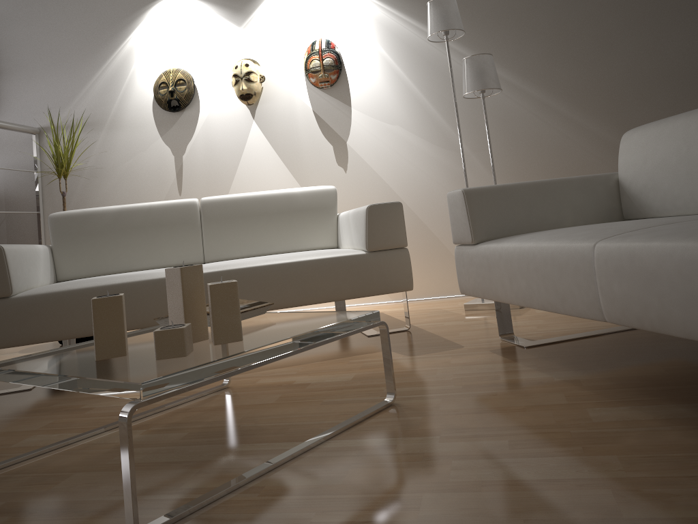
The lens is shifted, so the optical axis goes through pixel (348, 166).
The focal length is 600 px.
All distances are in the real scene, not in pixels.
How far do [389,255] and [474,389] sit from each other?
3.20 ft

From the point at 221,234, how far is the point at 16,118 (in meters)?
2.44

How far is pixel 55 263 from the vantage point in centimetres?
286

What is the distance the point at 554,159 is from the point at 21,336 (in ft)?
9.50

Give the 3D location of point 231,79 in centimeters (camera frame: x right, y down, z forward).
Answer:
(-81, -60, 412)

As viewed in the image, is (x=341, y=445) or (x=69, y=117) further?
(x=69, y=117)

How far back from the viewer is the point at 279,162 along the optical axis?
3989 mm

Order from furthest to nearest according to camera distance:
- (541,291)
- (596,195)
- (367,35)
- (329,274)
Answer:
(367,35)
(329,274)
(596,195)
(541,291)

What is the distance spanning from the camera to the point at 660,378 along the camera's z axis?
1.55 meters

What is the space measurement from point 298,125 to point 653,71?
7.19ft

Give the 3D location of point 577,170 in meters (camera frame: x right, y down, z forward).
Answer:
(1.36, 0.03, 3.56)

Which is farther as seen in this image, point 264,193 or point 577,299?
point 264,193

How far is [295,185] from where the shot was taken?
395 cm

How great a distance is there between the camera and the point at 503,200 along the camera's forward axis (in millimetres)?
2147

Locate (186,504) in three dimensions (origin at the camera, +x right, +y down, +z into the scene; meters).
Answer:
(-0.30, 0.62, 1.09)

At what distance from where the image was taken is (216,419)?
165cm

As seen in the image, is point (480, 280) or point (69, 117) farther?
point (69, 117)

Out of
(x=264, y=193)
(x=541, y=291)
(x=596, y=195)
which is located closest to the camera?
(x=541, y=291)

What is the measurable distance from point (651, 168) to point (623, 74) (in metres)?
1.68

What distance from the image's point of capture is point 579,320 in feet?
8.09

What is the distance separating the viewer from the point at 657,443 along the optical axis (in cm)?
115

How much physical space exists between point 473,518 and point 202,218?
2336mm

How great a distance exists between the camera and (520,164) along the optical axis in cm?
364
